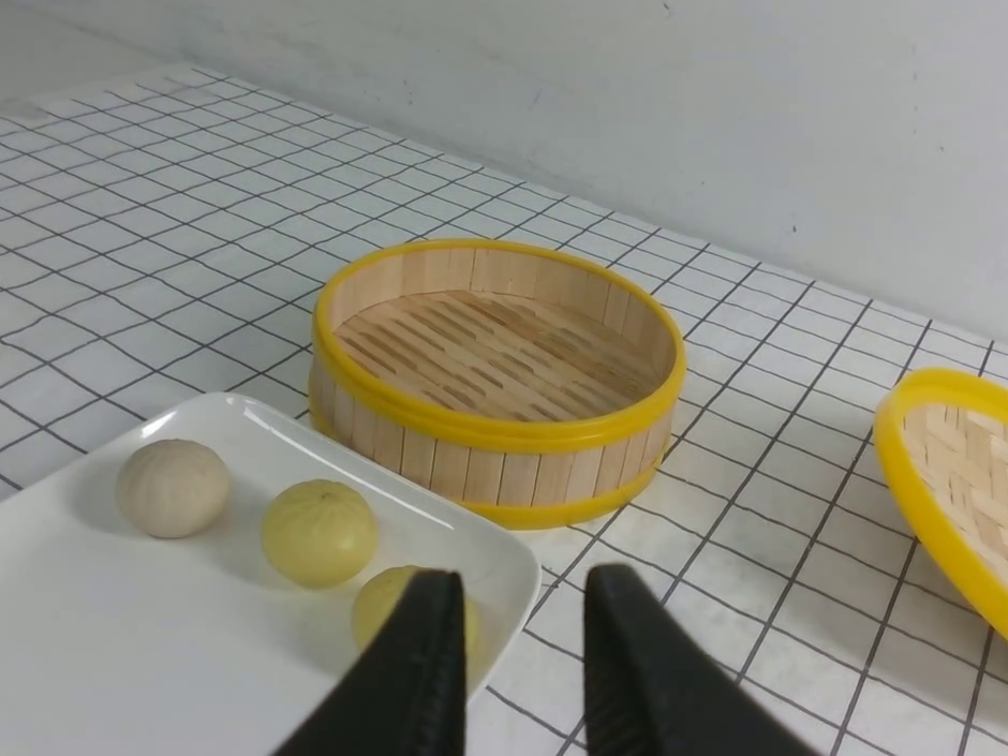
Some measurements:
If the white plate at column 56, row 634 gets towed away from the middle of the image, which side goes last, left or right?
Options: right | left
Answer:
right
For a close-range photo scan at the same distance, which of the basket at column 499, row 368 or the off-white bun at column 175, row 475 would take fewer shots to cover completely?
Options: the off-white bun | the basket
Answer:
the off-white bun
Which would take fewer copies to span the length of a table: the off-white bun at column 175, row 475 or the basket at column 499, row 368?
Options: the basket | the off-white bun
Answer:
the basket
